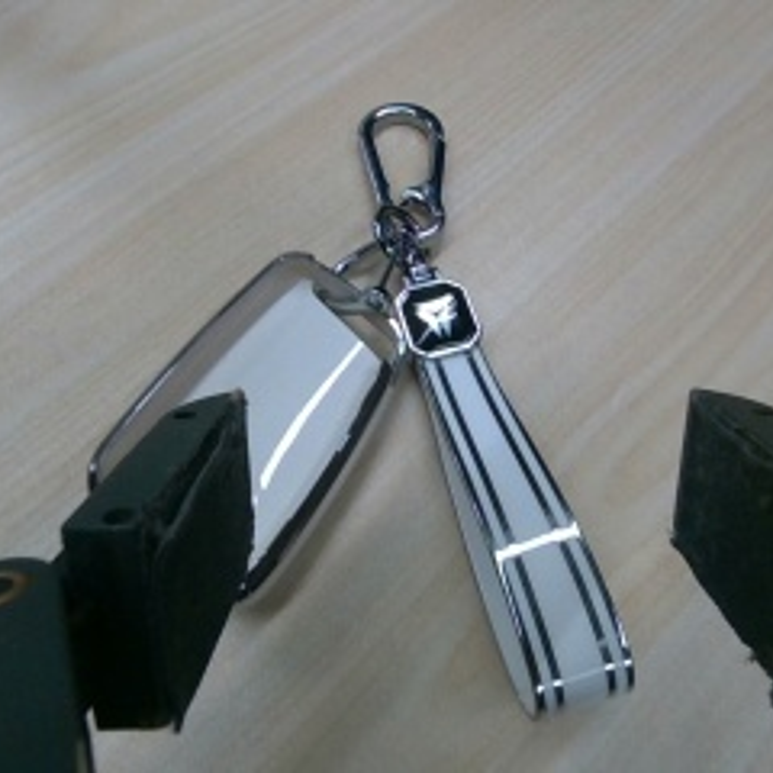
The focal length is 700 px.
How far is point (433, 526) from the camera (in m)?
0.139
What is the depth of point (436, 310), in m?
0.151
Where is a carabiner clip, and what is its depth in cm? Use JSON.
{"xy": [420, 207], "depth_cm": 16.9}
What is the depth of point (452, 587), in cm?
13.4
